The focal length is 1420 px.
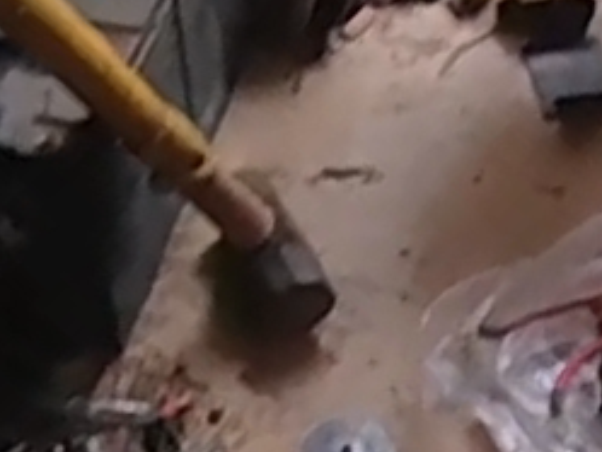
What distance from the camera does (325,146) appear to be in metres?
1.006

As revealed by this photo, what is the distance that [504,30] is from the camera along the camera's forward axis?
1.063 meters

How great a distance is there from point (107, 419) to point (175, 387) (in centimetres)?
5.1

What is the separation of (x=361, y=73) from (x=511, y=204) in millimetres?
160

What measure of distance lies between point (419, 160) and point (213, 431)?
0.267 m

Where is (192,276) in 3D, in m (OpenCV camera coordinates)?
(-0.070, 0.033, 0.929)

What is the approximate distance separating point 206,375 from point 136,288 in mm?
73

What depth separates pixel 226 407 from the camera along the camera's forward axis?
0.854m

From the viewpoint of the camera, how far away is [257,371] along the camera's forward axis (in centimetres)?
87.5

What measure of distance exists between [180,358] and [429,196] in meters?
0.212

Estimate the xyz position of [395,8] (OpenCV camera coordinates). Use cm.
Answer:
(7.2, -16.6, 109.0)

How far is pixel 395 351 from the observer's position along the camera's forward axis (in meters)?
0.886

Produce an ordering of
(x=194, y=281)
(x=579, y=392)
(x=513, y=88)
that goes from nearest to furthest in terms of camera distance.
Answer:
(x=579, y=392)
(x=194, y=281)
(x=513, y=88)

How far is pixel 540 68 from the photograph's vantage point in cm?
104.3

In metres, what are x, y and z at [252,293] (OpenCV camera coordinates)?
(-0.030, 0.043, 0.911)

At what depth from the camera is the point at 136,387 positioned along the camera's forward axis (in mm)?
875

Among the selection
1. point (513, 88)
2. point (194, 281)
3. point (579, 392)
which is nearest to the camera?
point (579, 392)

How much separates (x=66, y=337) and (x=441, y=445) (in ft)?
0.764

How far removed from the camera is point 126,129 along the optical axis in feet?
2.532

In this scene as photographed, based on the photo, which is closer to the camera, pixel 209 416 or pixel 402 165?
pixel 209 416

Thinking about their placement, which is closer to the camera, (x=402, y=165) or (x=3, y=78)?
(x=3, y=78)

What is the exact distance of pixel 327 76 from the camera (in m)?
1.050
